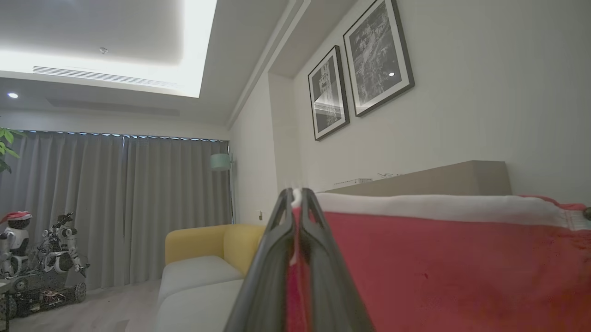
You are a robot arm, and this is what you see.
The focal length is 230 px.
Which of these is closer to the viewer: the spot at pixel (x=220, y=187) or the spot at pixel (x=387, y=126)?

The spot at pixel (x=387, y=126)

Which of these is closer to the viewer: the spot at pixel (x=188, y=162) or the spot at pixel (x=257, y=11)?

The spot at pixel (x=257, y=11)

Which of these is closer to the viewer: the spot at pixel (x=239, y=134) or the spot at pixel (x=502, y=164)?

The spot at pixel (x=502, y=164)

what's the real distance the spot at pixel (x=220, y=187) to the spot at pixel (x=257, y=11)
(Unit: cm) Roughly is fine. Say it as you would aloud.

Two hundred sixty-four centimetres

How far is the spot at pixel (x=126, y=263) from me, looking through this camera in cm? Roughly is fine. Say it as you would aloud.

Two hundred ninety-five centimetres

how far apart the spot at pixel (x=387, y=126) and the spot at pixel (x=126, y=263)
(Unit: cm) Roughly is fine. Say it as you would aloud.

Three hundred fifty-seven centimetres

